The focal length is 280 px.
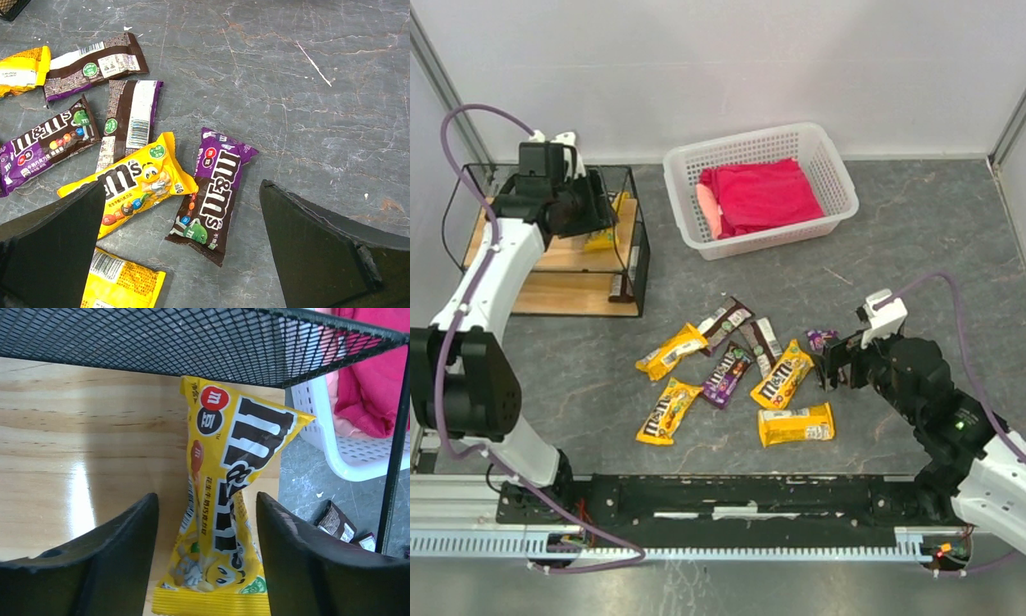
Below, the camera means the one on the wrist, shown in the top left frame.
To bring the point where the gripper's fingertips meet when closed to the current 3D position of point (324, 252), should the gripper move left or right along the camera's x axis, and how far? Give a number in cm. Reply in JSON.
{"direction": "right", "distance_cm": 4.8}

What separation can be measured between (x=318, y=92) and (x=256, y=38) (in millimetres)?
97

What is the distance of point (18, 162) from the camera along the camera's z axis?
0.886 feet

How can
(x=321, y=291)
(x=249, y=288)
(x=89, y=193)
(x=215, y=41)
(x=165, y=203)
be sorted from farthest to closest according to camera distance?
(x=215, y=41)
(x=165, y=203)
(x=249, y=288)
(x=89, y=193)
(x=321, y=291)

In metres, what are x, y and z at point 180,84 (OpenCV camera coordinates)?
(-0.029, -0.080, 0.317)

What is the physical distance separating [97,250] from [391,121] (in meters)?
0.320

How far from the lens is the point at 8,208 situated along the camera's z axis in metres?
0.274

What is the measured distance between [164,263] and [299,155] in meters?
0.170

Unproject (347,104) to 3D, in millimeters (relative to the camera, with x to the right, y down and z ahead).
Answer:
(151, -53, 305)

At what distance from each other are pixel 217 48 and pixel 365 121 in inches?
7.11

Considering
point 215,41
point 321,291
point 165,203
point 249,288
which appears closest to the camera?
point 321,291

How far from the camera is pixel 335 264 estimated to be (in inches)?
3.08

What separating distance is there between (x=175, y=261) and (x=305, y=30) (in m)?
0.298

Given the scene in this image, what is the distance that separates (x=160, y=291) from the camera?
0.247 m

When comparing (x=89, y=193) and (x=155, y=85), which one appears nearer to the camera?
(x=89, y=193)

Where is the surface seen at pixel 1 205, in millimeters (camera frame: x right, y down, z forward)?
(-216, 54, 276)

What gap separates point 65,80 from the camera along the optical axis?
1.000ft

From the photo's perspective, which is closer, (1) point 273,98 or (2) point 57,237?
(2) point 57,237

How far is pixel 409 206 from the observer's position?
0.883 feet

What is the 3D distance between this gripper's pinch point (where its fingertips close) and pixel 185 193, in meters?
0.107

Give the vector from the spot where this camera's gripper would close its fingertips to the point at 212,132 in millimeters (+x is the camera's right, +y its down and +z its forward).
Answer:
(20, -38, 126)

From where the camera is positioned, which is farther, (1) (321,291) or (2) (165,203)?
(2) (165,203)

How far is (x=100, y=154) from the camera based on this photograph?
277mm

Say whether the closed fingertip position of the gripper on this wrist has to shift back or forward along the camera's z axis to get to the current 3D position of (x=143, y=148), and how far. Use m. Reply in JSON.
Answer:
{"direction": "forward", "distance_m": 0.112}

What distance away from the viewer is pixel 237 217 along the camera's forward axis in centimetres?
26.8

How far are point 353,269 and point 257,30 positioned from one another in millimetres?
323

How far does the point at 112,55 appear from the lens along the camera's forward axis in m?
0.308
